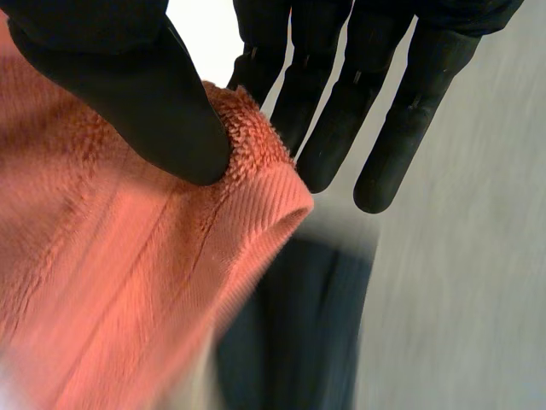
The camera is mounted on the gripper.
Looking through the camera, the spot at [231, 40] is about 21.8 inches away.
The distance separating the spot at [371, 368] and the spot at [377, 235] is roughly 10.5 inches.
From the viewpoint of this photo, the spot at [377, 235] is 24.1 inches away.
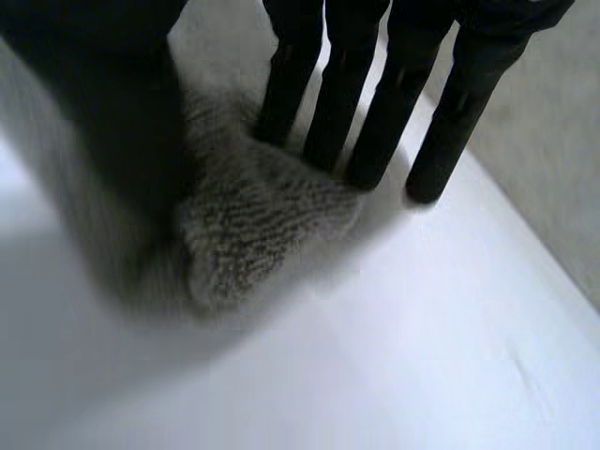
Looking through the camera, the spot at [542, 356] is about 12.1 inches away.
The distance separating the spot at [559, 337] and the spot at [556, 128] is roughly 13.2 inches.
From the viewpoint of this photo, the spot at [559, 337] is 14.3 inches away.
